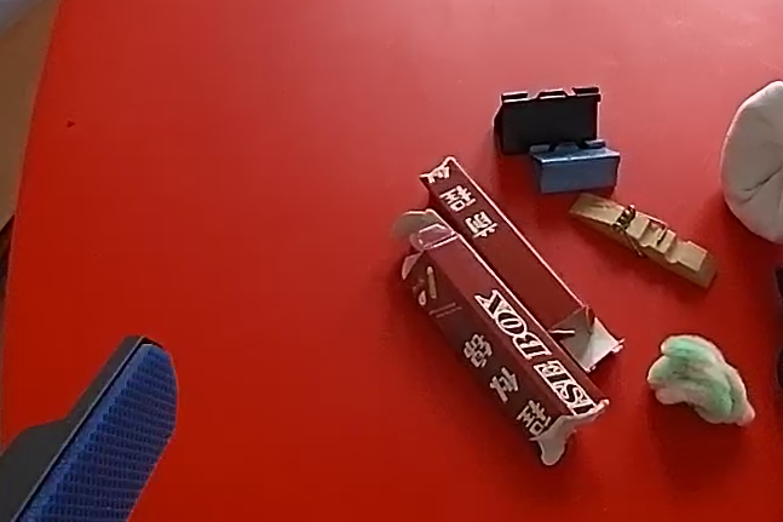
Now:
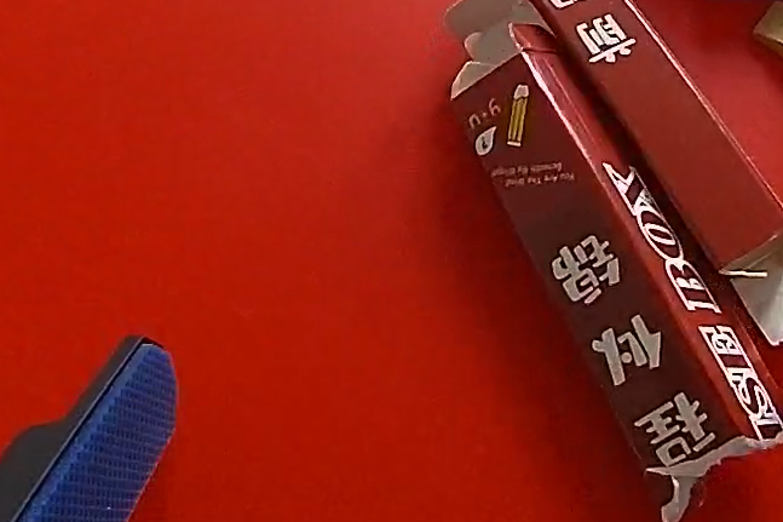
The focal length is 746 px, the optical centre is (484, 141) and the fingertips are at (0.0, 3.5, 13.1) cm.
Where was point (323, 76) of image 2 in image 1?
[326, 263]
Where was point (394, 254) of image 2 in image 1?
[376, 356]
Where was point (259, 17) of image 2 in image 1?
[284, 229]
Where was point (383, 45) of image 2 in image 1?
[354, 242]
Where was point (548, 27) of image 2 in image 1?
[449, 223]
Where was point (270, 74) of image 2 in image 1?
[295, 263]
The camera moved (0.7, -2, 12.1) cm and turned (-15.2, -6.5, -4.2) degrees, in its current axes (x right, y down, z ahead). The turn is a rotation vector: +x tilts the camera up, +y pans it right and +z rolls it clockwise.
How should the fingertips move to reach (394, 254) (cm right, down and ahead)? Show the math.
Same point in image 1: (376, 356)
Lens distortion: too large to triangulate
Estimated depth ≈ 12.7 cm
Right of the camera = (x − centre x) × depth ÷ focal length = (394 − 484) × 12.7 ÷ 746 = -1.5 cm
Down from the camera = (y − centre y) × depth ÷ focal length = (254 − 141) × 12.7 ÷ 746 = 1.9 cm
From the fingertips = (right, down, depth) − fingertips = (-1.5, 1.9, 12.7) − (0.0, 3.5, 13.1) = (-1.5, -1.6, -0.4) cm
Between the fingers? maybe
